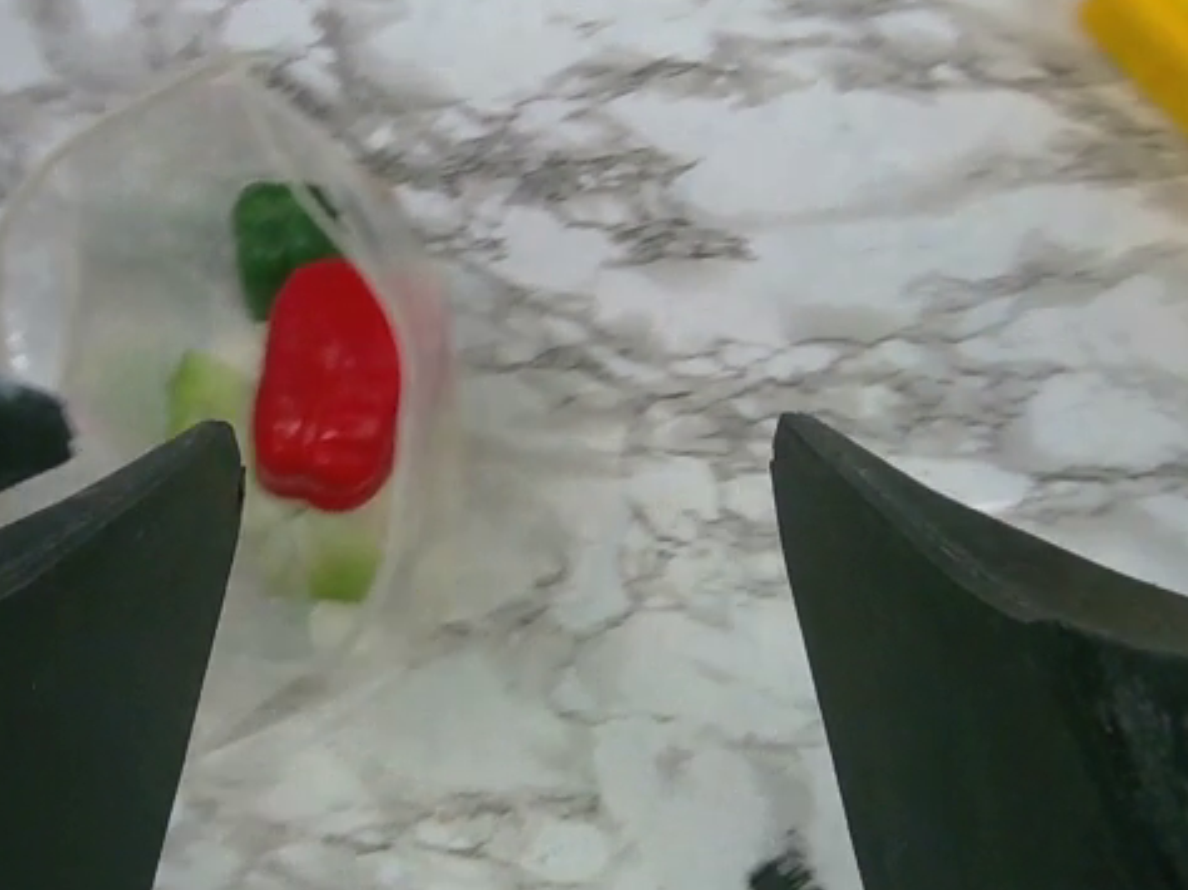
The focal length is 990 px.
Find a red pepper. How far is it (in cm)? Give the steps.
Position in the image: (332, 369)
Edge pixels: (317, 507), (339, 259)
Size in the image = sqrt((339 - 317)^2 + (507 - 259)^2) = 249 px
True size: about 8.9 cm
Distance from the camera = focal length * true size / size in the image = 990 * 8.9 / 249 = 35.4 cm
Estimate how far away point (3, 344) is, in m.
0.249
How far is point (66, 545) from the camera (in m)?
0.097
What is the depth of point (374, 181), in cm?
51.6
